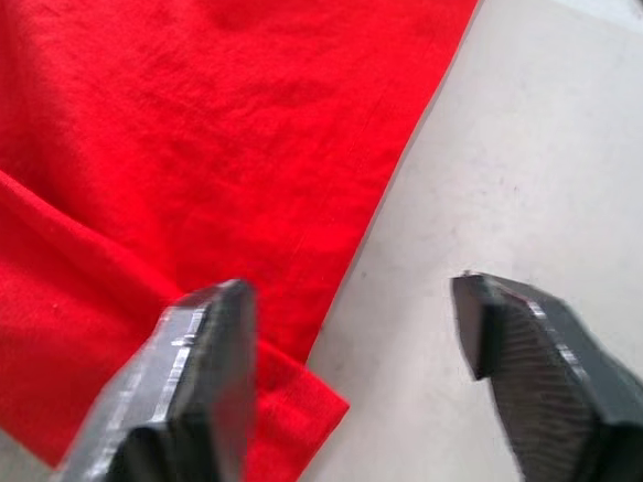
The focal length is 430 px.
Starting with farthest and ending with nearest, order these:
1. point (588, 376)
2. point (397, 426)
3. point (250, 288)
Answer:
point (397, 426) > point (250, 288) > point (588, 376)

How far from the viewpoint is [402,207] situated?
13.3 centimetres

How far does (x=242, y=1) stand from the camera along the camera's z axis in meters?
0.145

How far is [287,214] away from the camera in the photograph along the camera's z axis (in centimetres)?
12.4

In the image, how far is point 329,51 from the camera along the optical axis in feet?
0.503

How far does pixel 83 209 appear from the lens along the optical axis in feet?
0.347

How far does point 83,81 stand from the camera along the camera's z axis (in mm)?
125

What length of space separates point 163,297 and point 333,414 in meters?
0.048

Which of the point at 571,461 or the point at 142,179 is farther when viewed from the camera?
the point at 142,179

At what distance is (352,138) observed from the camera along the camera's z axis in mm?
133

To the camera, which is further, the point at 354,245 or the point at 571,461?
the point at 354,245

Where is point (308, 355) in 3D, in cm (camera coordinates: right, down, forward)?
(-0.4, 3.2, 11.9)

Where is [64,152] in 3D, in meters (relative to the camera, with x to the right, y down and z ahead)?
(-0.066, -0.023, 0.110)

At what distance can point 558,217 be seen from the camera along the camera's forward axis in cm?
14.7

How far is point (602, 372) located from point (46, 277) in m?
0.116

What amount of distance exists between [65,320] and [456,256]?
0.359 feet

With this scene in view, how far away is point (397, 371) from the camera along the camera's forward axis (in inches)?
4.71

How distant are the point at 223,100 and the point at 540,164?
11.3 cm

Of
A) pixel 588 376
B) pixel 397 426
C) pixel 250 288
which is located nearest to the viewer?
pixel 588 376

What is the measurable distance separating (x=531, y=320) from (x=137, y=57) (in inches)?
5.28

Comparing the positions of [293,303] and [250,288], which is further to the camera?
[293,303]

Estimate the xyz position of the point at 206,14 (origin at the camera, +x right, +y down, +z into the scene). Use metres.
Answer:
(-0.038, -0.074, 0.140)

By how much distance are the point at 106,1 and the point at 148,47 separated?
2.3 centimetres
